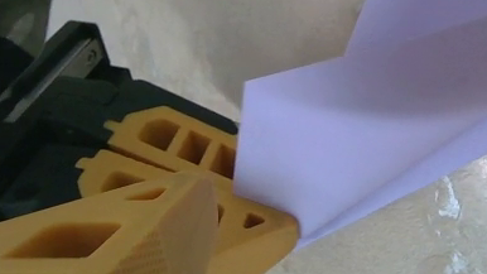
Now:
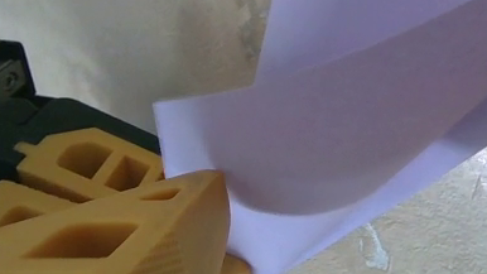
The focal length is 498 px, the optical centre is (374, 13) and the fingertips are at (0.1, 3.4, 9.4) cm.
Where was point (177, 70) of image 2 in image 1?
[291, 37]
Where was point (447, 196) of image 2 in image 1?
out of view
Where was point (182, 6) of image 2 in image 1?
out of view
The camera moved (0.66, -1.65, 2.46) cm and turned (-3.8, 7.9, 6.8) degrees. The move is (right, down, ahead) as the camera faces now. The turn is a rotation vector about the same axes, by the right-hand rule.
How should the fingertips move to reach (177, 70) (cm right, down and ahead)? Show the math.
In image 1: (291, 37)
Lens distortion: small
With the camera's turn undone = (291, 37) rotated by (3.8, -7.9, -6.8) degrees = (220, 18)
Shift in y = 18 - 70 = -52 px
Pixels from centre = 18 - 13 = 5 px
Depth = (focal length * move down - pixels from centre * move ahead) / shift = (498 * (-1.65) - 5 * 2.46) / (-52) = (-821.7 - 12.3) / (-52) = -834 / (-52) = 16.0 cm
Right of the camera = (x - centre x) * depth / focal length = (177 - 374) * 16.0 / 498 = -6.3 cm
Down from the camera = (y - centre y) * depth / focal length = (70 - 13) * 16.0 / 498 = 1.8 cm
From the fingertips = (right, down, depth) - fingertips = (-6.3, 1.8, 16.0) - (0.1, 3.4, 9.4) = (-6.4, -1.6, 6.6) cm
Would closing now pinch that exact spot? no
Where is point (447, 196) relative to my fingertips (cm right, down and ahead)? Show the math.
In image 1: out of view, so can't triangulate
Estimated depth ≈ 10.6 cm
Right of the camera = (x - centre x) * depth / focal length = (447 - 374) * 10.6 / 498 = 1.6 cm
Down from the camera = (y - centre y) * depth / focal length = (196 - 13) * 10.6 / 498 = 3.9 cm
From the fingertips = (right, down, depth) - fingertips = (1.6, 3.9, 10.6) - (0.1, 3.4, 9.4) = (1.5, 0.5, 1.2) cm
Would closing now pinch that exact spot? maybe
